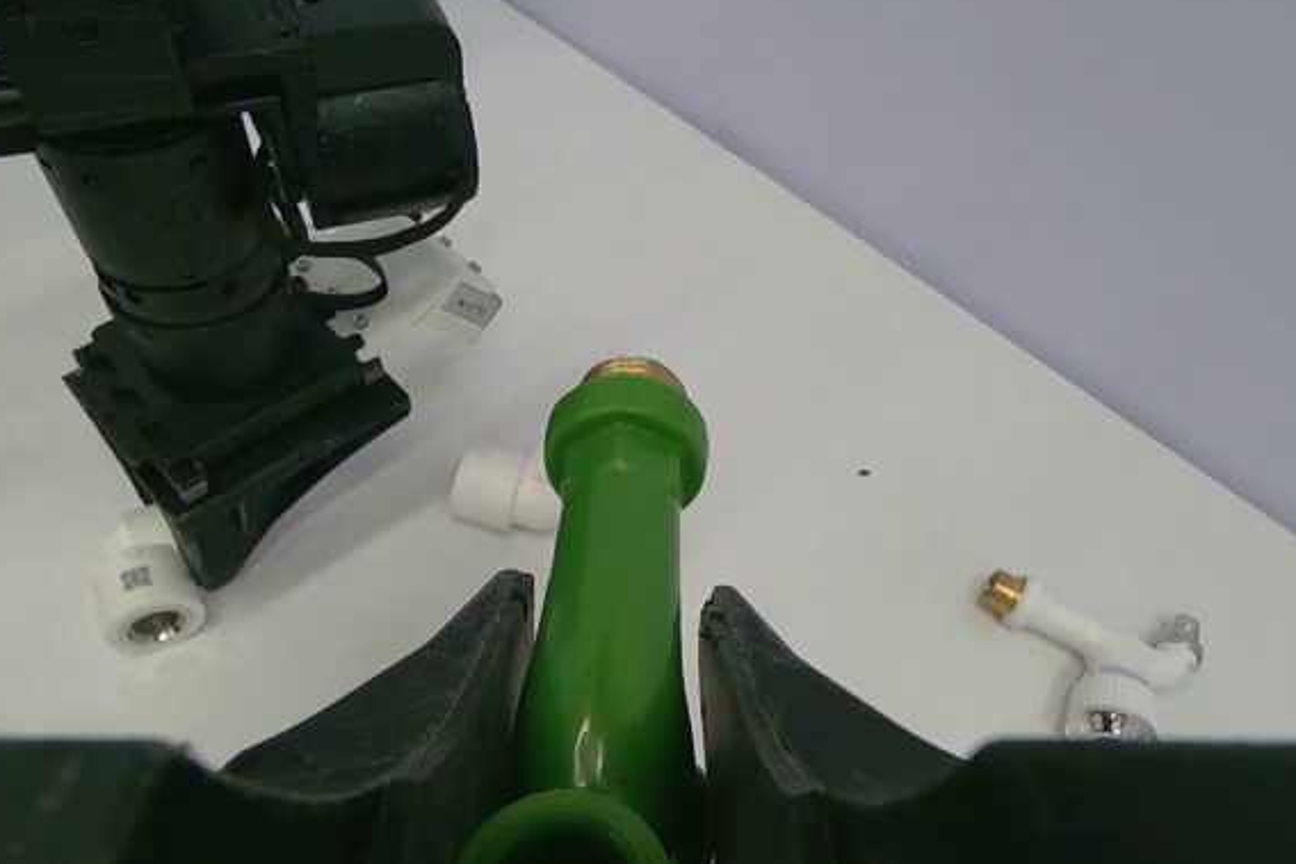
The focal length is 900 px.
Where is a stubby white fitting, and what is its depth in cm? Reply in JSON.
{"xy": [149, 596], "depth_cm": 35.2}
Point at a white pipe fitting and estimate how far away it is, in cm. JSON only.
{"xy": [1126, 666], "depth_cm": 42.7}
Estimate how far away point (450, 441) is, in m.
0.459
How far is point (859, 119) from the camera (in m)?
0.583
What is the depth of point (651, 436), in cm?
13.9
